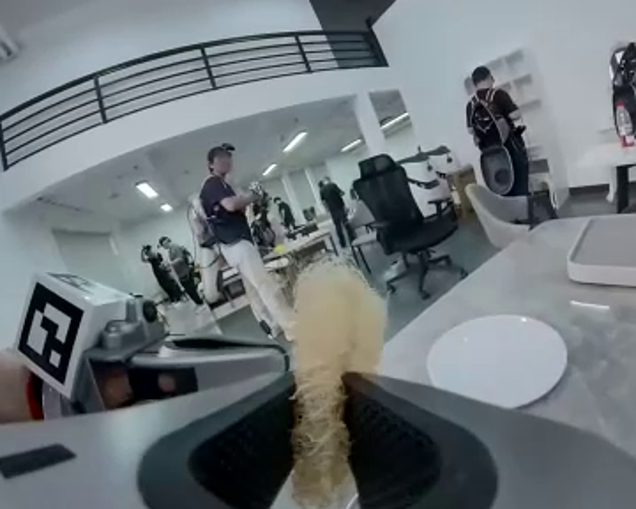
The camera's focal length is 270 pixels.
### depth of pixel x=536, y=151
239.0 centimeters

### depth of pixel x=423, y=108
358.6 centimeters

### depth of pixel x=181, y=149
307.8 centimeters

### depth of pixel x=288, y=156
446.7 centimeters

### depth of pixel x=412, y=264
240.0 centimeters

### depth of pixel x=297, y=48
332.4 centimeters

